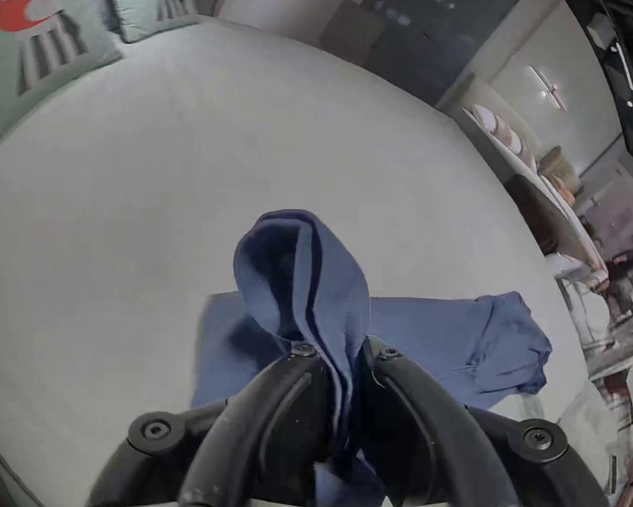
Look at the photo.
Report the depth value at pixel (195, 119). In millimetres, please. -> The camera is 319 mm from pixel (195, 119).
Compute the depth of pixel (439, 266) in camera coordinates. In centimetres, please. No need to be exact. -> Roughly 35 cm from the viewpoint.
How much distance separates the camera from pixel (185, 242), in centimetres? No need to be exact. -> Pixel (185, 242) sits about 22 cm away.
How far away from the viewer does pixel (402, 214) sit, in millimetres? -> It's 381 mm away.
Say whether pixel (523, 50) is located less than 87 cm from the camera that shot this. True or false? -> False
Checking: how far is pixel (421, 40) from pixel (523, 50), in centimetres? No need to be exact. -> My estimate is 142 cm.
